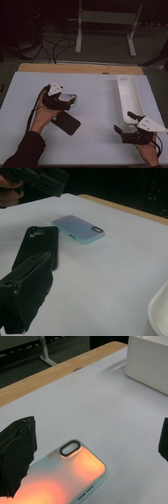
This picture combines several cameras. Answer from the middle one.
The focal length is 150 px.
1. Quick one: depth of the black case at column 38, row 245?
about 0.335 m
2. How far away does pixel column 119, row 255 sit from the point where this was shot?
about 0.308 m
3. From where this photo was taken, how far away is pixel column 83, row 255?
about 0.316 m
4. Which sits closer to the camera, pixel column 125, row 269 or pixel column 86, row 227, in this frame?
pixel column 125, row 269
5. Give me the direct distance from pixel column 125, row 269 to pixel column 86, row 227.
about 0.171 m
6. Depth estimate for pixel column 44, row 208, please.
about 0.544 m
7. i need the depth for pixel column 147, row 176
about 1.381 m
